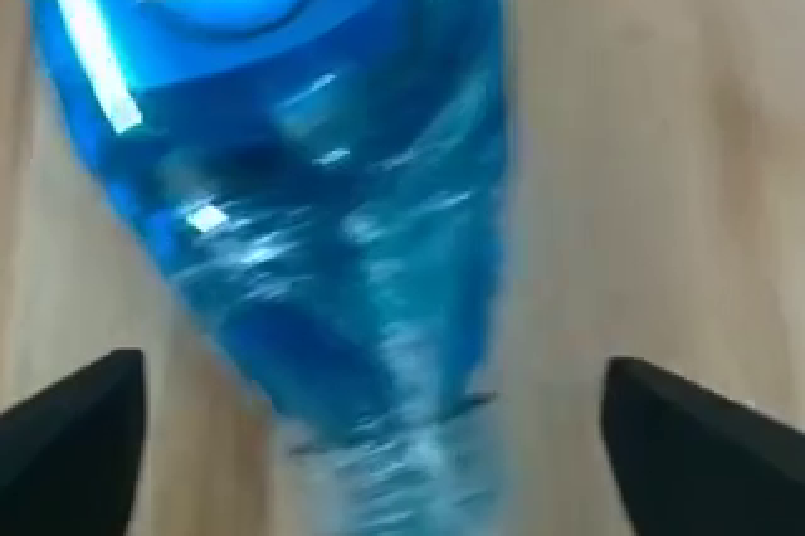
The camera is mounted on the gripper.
[INFO] distance, fingertips to the bottle: 5 centimetres
